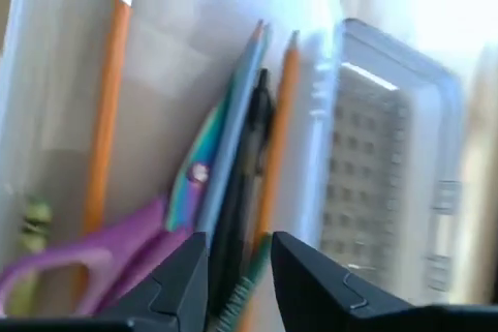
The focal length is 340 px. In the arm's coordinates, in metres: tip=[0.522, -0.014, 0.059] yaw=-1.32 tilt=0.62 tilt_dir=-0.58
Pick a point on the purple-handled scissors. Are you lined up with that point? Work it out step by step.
Purple-handled scissors: pixel (122, 251)
Going straight down, the gripper lands at: (170, 230)
Offset right in the image ≈ -0.028 m
Offset up in the image ≈ -0.006 m
Image right, in the arm's axes = (cos(yaw), sin(yaw)) = (cos(-1.32), sin(-1.32)) = (0.248, -0.969)
Image up, in the arm's axes = (-sin(yaw), cos(yaw)) = (0.969, 0.248)
Move = offset right * image right + offset up * image up = -0.028 * (0.248, -0.969) + (-0.006) * (0.969, 0.248) = (-0.013, 0.026) m
Goal = tip + move = (0.522, -0.014) + (-0.013, 0.026) = (0.509, 0.012) m
Length of the move = sqrt((-0.013)^2 + 0.026^2) = 0.029 m
Lined up (within 0.02 m)? 0.029 >= 0.02, so no
